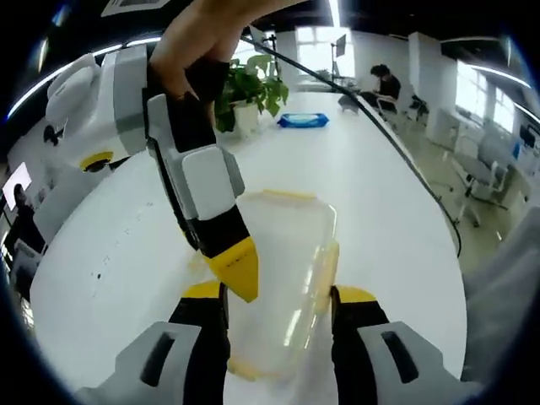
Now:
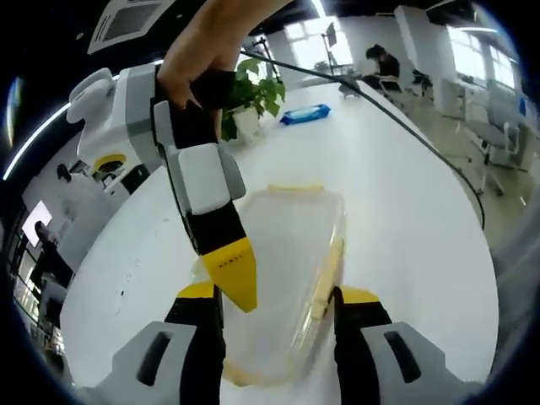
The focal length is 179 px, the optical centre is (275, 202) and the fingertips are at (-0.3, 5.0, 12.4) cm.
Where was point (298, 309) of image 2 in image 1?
[293, 306]
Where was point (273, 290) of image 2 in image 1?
[269, 287]
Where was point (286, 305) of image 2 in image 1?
[282, 302]
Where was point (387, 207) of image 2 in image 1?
[374, 224]
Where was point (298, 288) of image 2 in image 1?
[292, 287]
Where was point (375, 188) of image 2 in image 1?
[365, 204]
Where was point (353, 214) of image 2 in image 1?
[342, 226]
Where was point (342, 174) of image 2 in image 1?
[336, 186]
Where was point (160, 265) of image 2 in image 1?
[143, 250]
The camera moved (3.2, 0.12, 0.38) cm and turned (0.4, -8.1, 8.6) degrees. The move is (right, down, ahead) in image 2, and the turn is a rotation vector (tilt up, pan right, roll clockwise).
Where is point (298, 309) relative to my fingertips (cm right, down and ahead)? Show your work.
Match in image 1: (293, 306)
Lens distortion: significant, but it mostly cancels in the depth
Without the rotation = (293, 306) rotated by (-0.4, 8.1, -8.6) degrees = (335, 305)
Disparity in x = 335 - 298 = 37 px
Pixels from centre = 335 - 275 = 60 px
Depth = (focal length × move right - pixels from centre × move ahead) / disparity = (179 × 3.2 - 60 × 0.38) / 37 = (572.8 - 22.8) / 37 = 550 / 37 = 14.9 cm
Right of the camera ≈ 2.2 cm
Down from the camera ≈ 10.3 cm
Offset = (right, down, depth) - fingertips = (2.2, 10.3, 14.9) - (-0.3, 5.0, 12.4) = (2.5, 5.3, 2.5) cm
Between the fingers? no
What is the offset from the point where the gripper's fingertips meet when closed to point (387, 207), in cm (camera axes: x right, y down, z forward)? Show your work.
Match in image 1: (374, 224)
Lens distortion: significant, but it mostly cancels in the depth
Without the rotation = (374, 224) rotated by (-0.4, 8.1, -8.6) degrees = (413, 209)
Disparity in x = 413 - 387 = 26 px
Pixels from centre = 413 - 275 = 138 px
Depth = (focal length × move right - pixels from centre × move ahead) / disparity = (179 × 3.2 - 138 × 0.38) / 26 = (572.8 - 52.44) / 26 = 520.36 / 26 = 20.0 cm
Right of the camera ≈ 14.5 cm
Down from the camera ≈ 0.7 cm
Offset = (right, down, depth) - fingertips = (14.5, 0.7, 20.0) - (-0.3, 5.0, 12.4) = (14.8, -4.3, 7.6) cm
Between the fingers? no
